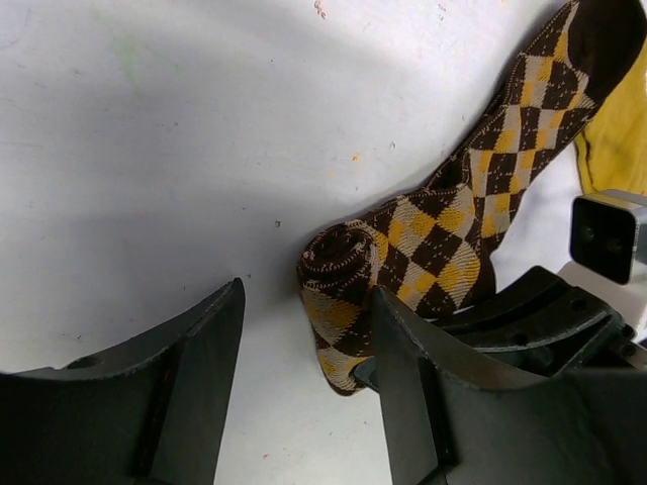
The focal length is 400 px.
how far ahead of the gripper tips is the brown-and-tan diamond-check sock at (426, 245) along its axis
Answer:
4.3 cm.
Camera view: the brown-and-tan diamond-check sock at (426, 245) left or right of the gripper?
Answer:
Right.
